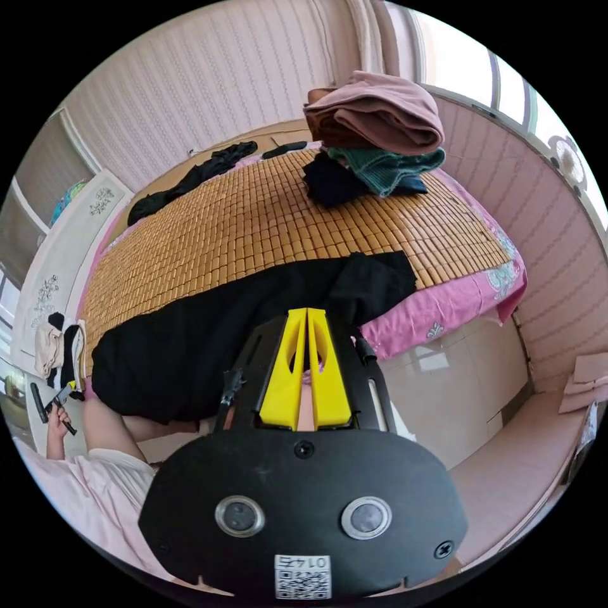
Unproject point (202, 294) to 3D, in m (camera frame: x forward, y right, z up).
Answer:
(0.411, -0.249, 0.039)

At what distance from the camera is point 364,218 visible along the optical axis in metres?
0.437

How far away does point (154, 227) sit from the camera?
0.692 metres

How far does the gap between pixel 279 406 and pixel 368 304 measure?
29.3cm

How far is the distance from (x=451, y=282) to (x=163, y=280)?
0.848 metres

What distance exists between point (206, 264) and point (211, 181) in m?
0.642

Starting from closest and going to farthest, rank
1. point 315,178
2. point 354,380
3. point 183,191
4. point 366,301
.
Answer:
point 354,380 → point 366,301 → point 315,178 → point 183,191

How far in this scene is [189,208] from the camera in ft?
2.167

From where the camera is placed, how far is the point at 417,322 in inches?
12.85

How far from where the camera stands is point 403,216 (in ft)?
1.388

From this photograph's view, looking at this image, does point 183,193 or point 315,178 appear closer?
point 315,178

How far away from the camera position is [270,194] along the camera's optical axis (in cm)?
56.2

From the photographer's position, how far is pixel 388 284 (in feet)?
1.100

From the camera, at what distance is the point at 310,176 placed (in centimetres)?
45.6

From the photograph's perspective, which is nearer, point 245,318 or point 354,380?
point 354,380

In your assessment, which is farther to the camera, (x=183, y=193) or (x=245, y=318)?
(x=183, y=193)

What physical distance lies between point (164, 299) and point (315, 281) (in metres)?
0.471

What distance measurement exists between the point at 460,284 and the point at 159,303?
84.7cm

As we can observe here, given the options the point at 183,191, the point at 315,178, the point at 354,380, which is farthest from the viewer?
the point at 183,191

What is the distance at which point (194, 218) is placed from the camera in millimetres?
607

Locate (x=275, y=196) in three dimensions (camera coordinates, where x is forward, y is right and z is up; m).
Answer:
(0.547, -0.090, 0.395)

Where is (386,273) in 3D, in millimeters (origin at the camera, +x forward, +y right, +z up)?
(344, 177, 76)

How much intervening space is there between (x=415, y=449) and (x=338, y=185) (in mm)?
547
